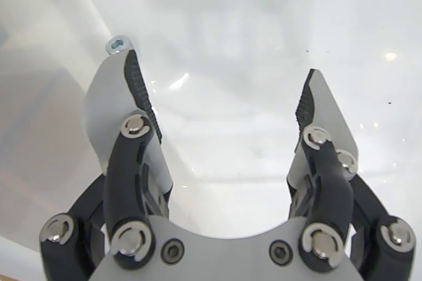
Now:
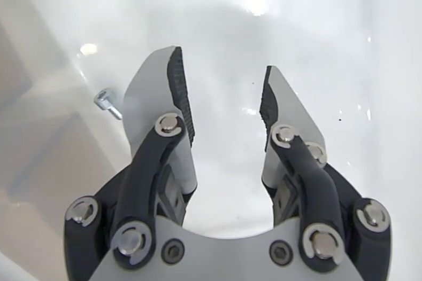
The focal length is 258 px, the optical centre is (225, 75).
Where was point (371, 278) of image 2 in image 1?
on the gripper
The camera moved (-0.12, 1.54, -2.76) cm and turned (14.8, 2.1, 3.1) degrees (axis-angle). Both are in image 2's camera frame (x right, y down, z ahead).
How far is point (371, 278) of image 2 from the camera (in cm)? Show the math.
Match in image 1: it moves with the camera, so can't triangulate
Depth by eye ≈ 5.9 cm
